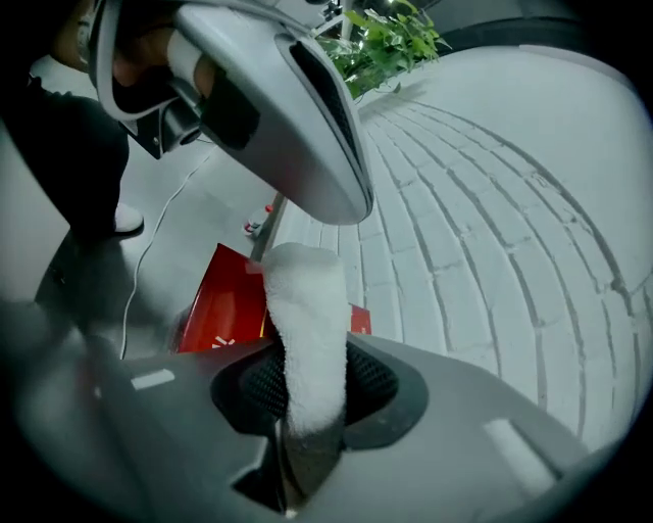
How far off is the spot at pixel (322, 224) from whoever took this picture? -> The camera is 50.5 cm from the spot at pixel (322, 224).
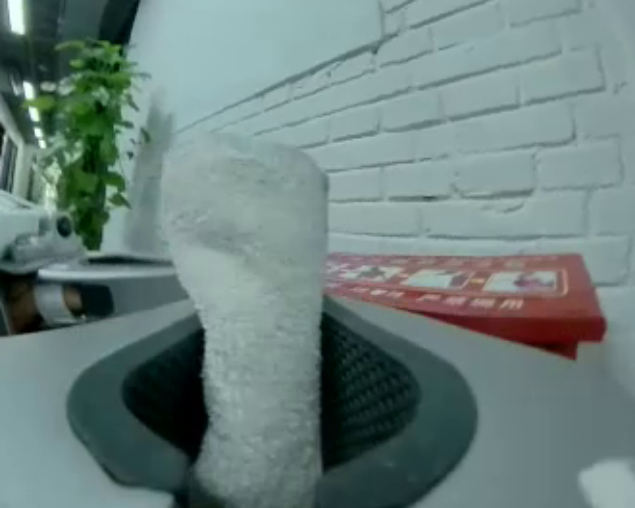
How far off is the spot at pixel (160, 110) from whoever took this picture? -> The camera is 127.1 cm from the spot at pixel (160, 110).
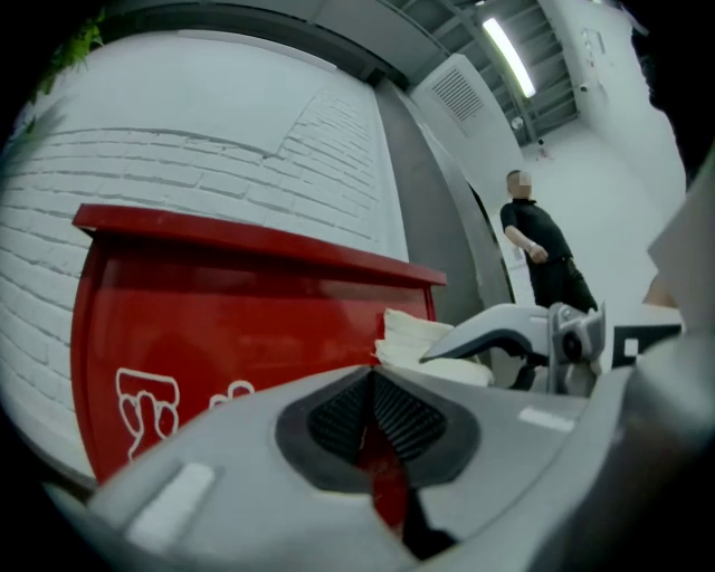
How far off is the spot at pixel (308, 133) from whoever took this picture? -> The camera is 49.2 cm from the spot at pixel (308, 133).
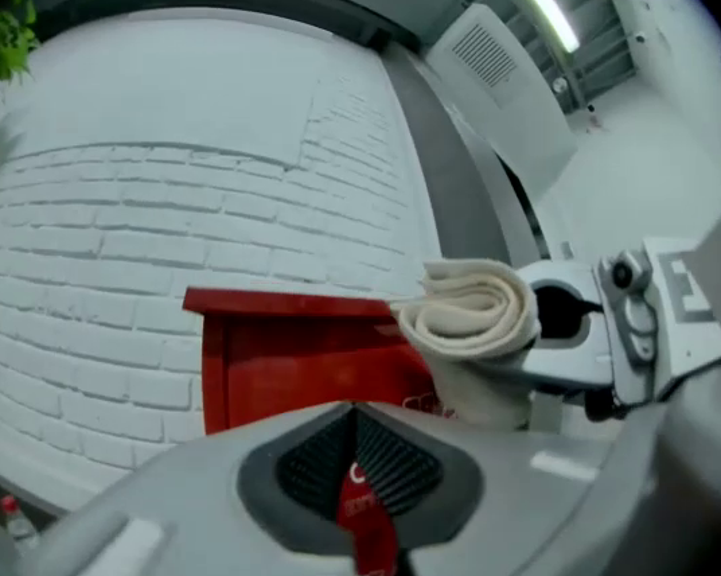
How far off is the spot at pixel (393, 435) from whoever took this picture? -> The camera is 6.9 cm from the spot at pixel (393, 435).
